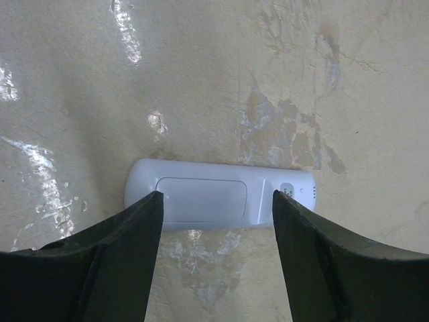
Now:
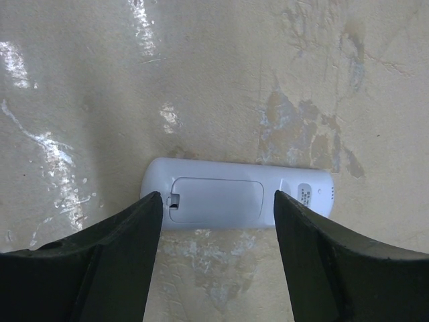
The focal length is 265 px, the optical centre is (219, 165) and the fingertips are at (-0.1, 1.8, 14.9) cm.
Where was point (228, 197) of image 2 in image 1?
[212, 197]
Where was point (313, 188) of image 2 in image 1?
[295, 188]
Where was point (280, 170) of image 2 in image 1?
[263, 170]
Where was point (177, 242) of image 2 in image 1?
[163, 243]
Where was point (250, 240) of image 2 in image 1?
[236, 239]
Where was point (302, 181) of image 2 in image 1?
[284, 180]
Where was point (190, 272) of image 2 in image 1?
[176, 273]
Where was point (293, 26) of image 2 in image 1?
[269, 28]
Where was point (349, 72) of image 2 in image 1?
[326, 71]
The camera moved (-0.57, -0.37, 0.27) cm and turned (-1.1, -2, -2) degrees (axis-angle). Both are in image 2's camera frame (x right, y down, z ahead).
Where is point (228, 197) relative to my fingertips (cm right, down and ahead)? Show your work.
Same point in image 1: (212, 197)
Lens distortion: small
Corrected for the turn = (212, 197) rotated by (1.1, 2, 2) degrees = (220, 192)
Parallax in x = 220 - 228 = -8 px, too small to triangulate
Depth: about 16.9 cm
Right of the camera = (x - centre x) * depth / focal length = (228 - 219) * 16.9 / 265 = 0.6 cm
Down from the camera = (y - centre y) * depth / focal length = (197 - 165) * 16.9 / 265 = 2.0 cm
From the fingertips = (right, down, depth) - fingertips = (0.6, 2.0, 16.9) - (-0.1, 1.8, 14.9) = (0.7, 0.2, 2.0) cm
Between the fingers? maybe
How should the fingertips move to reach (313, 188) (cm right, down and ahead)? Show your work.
Same point in image 1: (295, 188)
Lens distortion: small
Corrected for the turn = (295, 188) rotated by (1.1, 2, 2) degrees = (304, 186)
Parallax in x = 304 - 313 = -9 px, too small to triangulate
Depth: about 19.0 cm
Right of the camera = (x - centre x) * depth / focal length = (313 - 219) * 19.0 / 265 = 6.7 cm
Down from the camera = (y - centre y) * depth / focal length = (188 - 165) * 19.0 / 265 = 1.6 cm
From the fingertips = (right, down, depth) - fingertips = (6.7, 1.6, 19.0) - (-0.1, 1.8, 14.9) = (6.8, -0.2, 4.1) cm
Between the fingers? no
